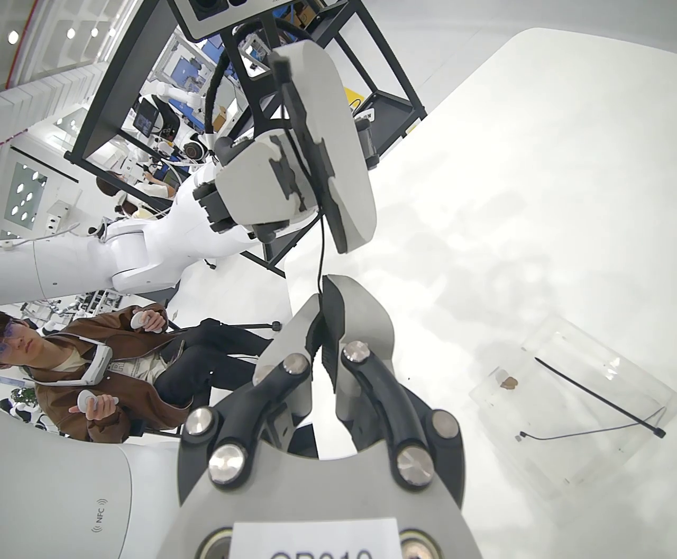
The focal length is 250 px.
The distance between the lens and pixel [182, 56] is 100 inches.
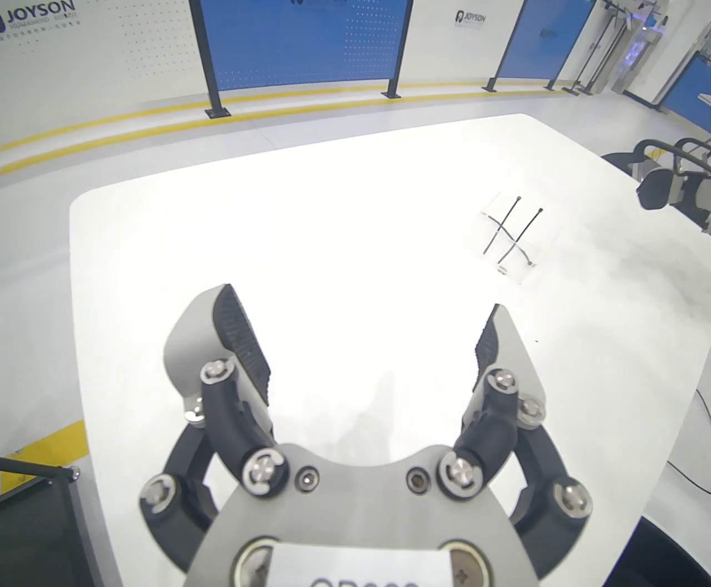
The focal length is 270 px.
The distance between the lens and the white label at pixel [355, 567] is 2 inches.
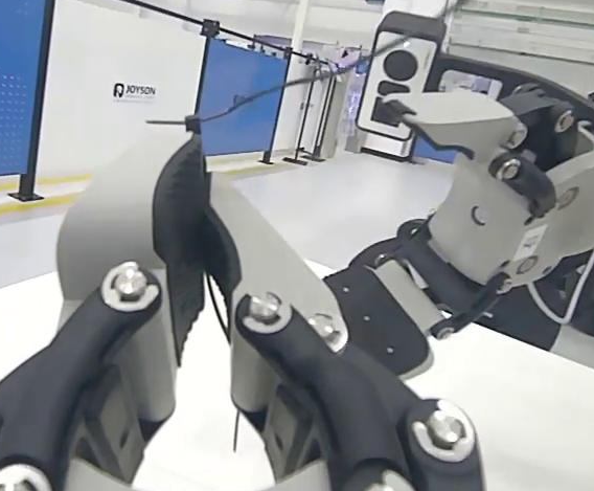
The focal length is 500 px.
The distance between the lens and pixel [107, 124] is 111 inches.
